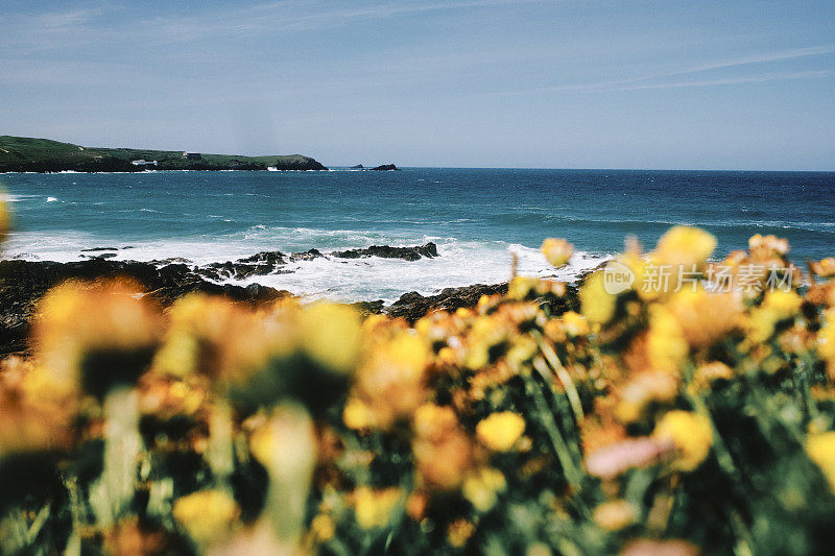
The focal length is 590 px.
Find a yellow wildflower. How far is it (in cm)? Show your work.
Pixel: (95, 333)
Edges: (33, 334), (158, 333)
Size in pixels = sqrt((158 - 33)**2 + (334 - 333)**2) = 125 px
Actual size ~ 3.5 cm
Depth = focal length * actual size / size in pixels = 590 * 3.5 / 125 = 16.5 cm
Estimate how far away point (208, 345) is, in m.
0.172
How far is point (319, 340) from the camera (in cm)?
15.6
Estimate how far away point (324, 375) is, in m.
0.157
